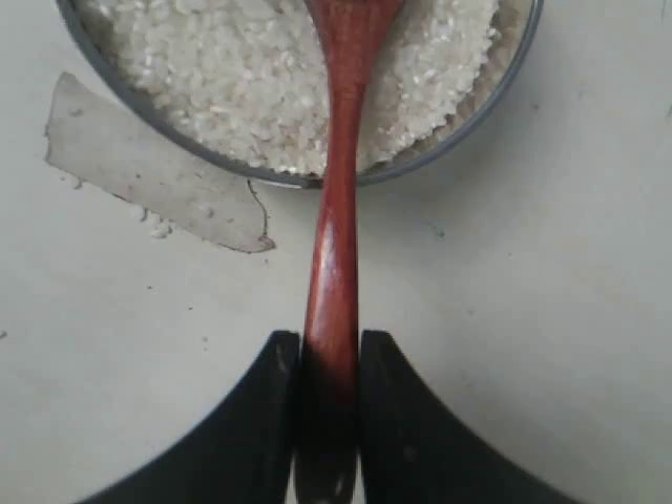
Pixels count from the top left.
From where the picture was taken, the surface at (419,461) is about 0.07 metres away.
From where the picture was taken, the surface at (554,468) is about 0.26 metres away.
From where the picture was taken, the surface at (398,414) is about 0.08 metres away.
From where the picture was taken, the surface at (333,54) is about 0.13 metres away.
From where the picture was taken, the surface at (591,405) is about 0.26 metres away.
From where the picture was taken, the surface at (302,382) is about 0.10 metres away.
